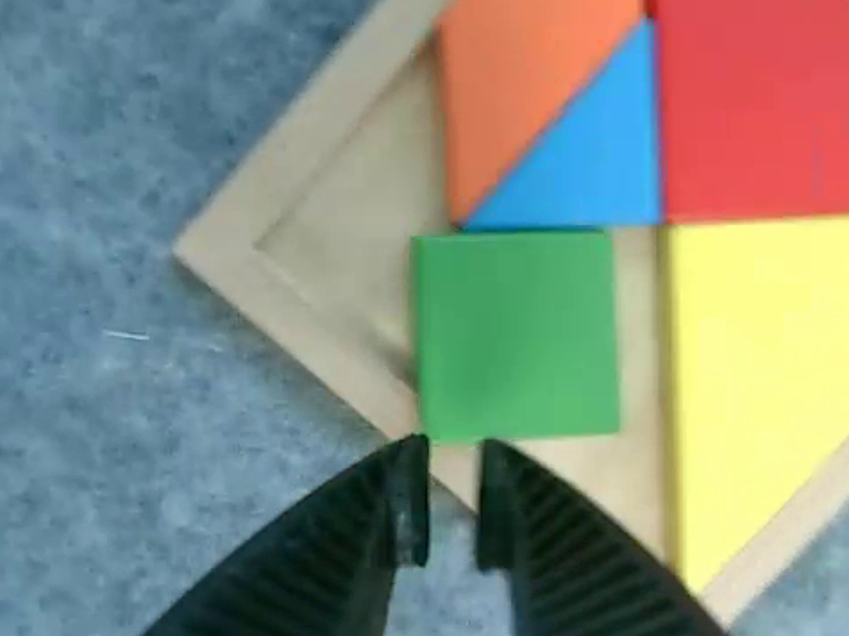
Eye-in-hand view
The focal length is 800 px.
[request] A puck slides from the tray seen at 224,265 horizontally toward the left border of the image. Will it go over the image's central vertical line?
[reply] no
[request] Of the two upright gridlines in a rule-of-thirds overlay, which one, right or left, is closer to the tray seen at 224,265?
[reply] left
